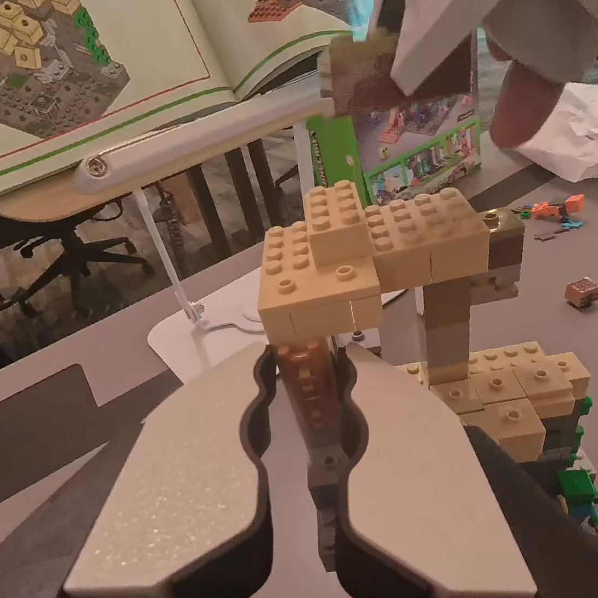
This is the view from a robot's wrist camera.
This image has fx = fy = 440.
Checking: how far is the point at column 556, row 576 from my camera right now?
5.7 cm
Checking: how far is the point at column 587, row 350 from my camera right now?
29.6 cm
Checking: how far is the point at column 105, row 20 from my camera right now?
29.8 cm
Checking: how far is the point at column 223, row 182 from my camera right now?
328.4 cm
